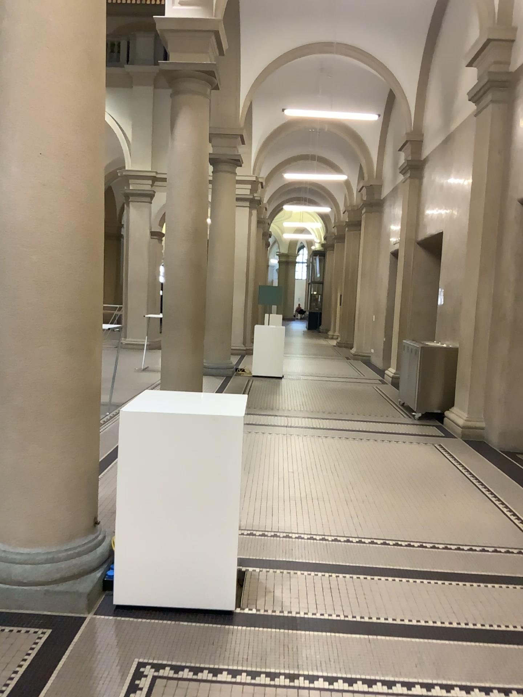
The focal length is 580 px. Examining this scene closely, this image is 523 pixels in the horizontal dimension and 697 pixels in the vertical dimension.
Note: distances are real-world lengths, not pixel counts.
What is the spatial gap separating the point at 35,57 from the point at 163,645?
109 inches

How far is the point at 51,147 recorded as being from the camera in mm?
2758

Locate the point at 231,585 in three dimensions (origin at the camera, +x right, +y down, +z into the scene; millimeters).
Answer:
(-144, 1216, 2891)

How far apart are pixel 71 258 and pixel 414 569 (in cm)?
261

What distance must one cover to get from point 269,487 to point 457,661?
7.61 feet

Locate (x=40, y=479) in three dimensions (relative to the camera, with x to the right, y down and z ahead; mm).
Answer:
(-1087, 685, 2879)

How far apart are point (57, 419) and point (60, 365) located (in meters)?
0.27

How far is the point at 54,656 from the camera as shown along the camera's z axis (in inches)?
96.9

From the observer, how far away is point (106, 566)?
120 inches

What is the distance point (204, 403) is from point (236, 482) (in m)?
0.42

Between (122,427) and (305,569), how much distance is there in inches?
55.4

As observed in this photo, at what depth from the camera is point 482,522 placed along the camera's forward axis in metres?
4.19

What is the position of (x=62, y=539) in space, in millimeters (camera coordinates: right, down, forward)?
(-1016, 1018, 2986)

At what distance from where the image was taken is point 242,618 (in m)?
2.83

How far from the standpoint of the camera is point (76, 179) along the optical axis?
2.83 m

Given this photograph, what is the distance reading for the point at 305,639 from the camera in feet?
8.77

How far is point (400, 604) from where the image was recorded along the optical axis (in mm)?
3029

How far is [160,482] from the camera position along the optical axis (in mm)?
2812
